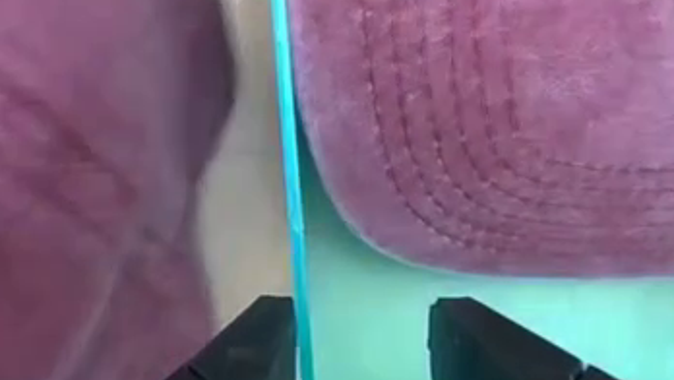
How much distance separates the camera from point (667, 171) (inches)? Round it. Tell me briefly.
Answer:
In this image, the depth of point (667, 171) is roughly 5 in.
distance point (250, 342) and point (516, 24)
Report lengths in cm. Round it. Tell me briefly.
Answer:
The distance separating point (250, 342) and point (516, 24) is roughly 8 cm.
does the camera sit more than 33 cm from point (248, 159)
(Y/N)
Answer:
N
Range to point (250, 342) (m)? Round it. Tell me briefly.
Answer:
The z-distance from the camera to point (250, 342) is 0.08 m.
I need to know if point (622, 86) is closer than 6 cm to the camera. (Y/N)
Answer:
N
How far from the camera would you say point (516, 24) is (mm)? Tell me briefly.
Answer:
The range from the camera to point (516, 24) is 123 mm.
